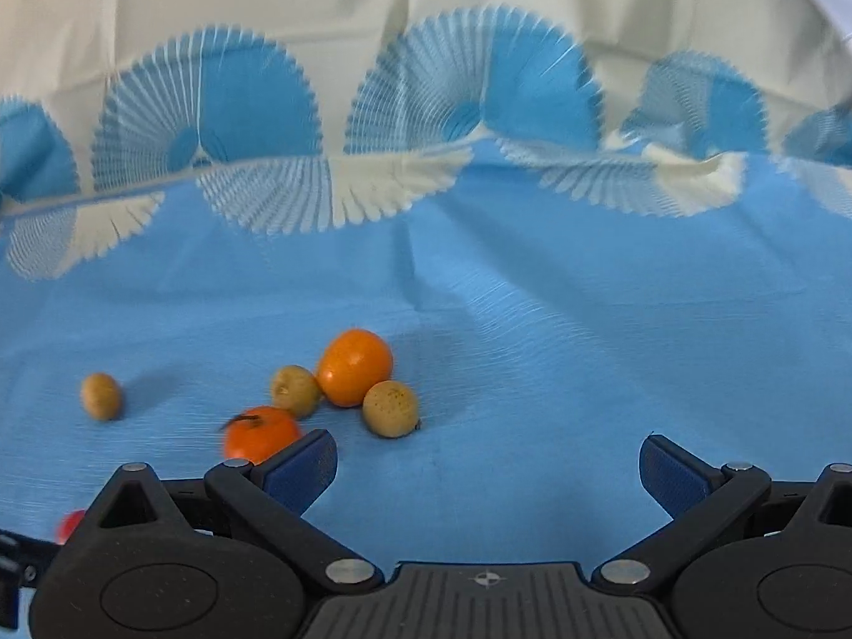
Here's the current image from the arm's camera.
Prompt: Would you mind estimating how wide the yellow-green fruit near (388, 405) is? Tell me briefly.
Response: About 2.5 cm, judging by the image.

